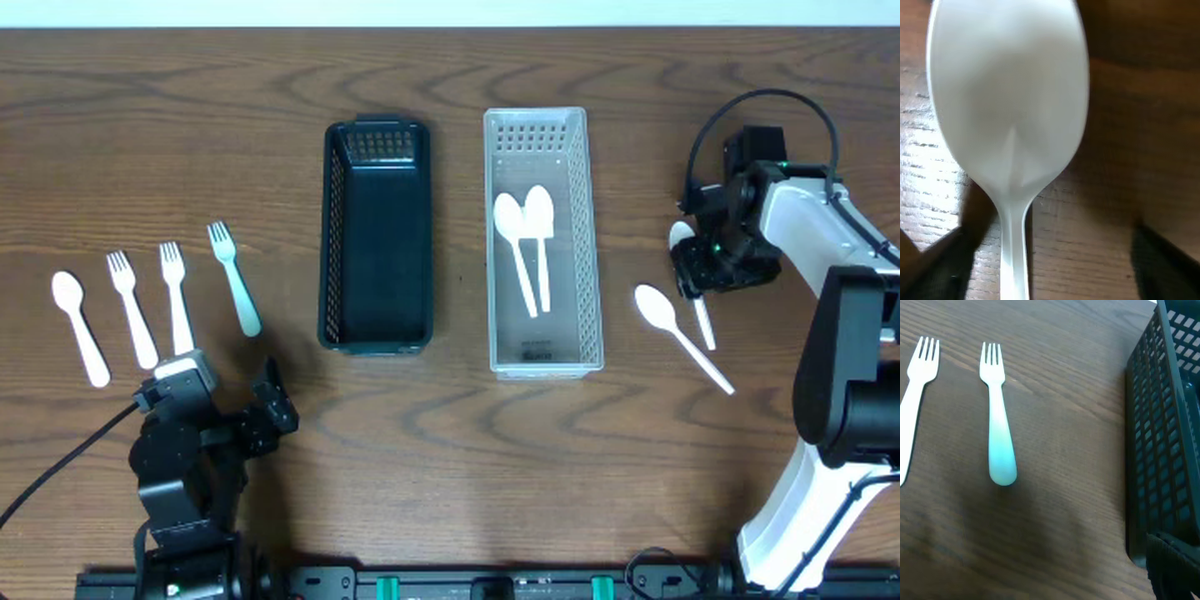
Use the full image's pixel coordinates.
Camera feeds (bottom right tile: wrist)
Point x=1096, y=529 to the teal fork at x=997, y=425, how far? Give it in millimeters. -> 122
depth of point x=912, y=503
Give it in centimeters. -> 18.1
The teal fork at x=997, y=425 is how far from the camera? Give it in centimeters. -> 24.2
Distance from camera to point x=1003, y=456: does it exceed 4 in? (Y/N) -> Y
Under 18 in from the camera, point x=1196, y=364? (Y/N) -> Y
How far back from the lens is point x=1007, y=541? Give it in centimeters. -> 19.2
